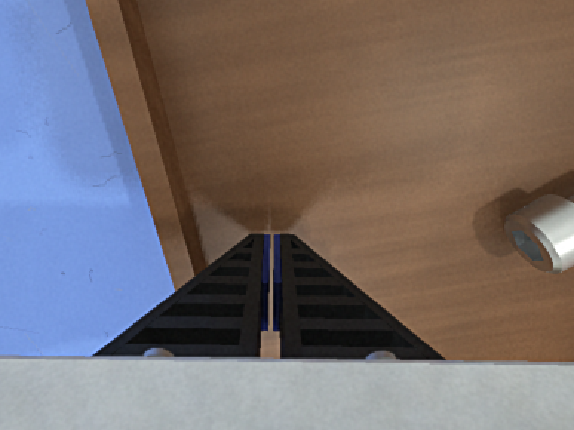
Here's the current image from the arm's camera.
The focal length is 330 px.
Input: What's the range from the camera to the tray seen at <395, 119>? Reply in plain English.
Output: Looks like 11.6 cm.
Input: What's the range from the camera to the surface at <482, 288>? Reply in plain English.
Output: Looks like 14.1 cm.
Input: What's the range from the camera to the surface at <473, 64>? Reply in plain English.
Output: Looks like 11.2 cm.
